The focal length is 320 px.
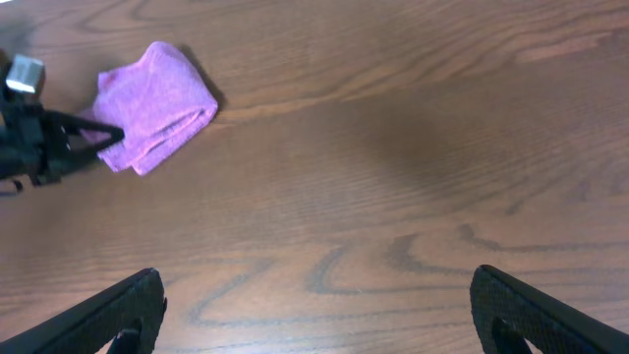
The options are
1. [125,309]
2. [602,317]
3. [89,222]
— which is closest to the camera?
[125,309]

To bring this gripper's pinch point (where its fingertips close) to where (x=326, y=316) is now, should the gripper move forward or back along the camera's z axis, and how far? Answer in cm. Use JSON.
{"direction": "forward", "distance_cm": 23.3}

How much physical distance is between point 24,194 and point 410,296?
509 millimetres

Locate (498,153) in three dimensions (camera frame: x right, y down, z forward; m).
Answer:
(0.211, -0.024, 0.357)

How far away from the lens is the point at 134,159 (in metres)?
0.398

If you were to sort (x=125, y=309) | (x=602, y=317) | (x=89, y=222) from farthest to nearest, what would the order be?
(x=89, y=222), (x=602, y=317), (x=125, y=309)

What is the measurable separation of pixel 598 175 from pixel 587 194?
0.025 meters

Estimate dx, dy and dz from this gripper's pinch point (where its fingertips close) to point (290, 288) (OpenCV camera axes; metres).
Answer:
(-0.022, 0.086, 0.246)

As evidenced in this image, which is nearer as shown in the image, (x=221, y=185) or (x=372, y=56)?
(x=221, y=185)

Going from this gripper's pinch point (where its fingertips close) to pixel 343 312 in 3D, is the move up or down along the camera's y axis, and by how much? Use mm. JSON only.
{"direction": "down", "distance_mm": 105}

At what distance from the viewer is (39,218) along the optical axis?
41.1cm

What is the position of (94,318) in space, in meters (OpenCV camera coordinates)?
(-0.049, 0.032, 0.071)

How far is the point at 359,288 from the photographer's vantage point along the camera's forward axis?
0.332 metres

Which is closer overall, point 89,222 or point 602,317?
point 602,317

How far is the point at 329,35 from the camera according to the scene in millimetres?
442

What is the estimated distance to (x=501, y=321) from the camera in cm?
7.6

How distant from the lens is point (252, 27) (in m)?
0.466

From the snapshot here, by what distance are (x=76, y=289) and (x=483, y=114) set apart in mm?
524

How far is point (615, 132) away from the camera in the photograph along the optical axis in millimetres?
348

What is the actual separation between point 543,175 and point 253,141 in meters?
0.335

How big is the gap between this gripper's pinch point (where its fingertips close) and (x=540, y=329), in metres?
0.056

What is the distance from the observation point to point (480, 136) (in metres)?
0.367

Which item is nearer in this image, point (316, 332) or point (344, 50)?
point (316, 332)

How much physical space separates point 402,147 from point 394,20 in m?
0.191

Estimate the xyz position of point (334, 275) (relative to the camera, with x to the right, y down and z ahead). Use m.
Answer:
(0.025, 0.107, 0.339)

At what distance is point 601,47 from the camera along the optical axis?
38.2 cm

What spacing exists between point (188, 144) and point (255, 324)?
237mm
